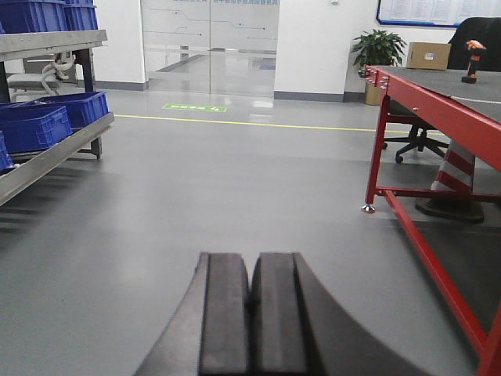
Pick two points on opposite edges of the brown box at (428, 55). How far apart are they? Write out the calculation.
Physical size ≈ 23.9 cm
Endpoints: (408, 54), (447, 57)
Size in the image = √((447 − 408)² + (57 − 54)²) = 39 px
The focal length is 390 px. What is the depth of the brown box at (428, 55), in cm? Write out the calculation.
Depth = focal length × physical size ÷ size in the image = 390 × 23.9 ÷ 39 = 239.0 cm
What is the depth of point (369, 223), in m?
2.108
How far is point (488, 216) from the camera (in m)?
2.241
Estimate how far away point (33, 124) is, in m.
1.941
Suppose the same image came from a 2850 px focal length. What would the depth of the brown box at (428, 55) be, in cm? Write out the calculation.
Depth = focal length × physical size ÷ size in the image = 2850 × 23.9 ÷ 39 = 1746.5 cm
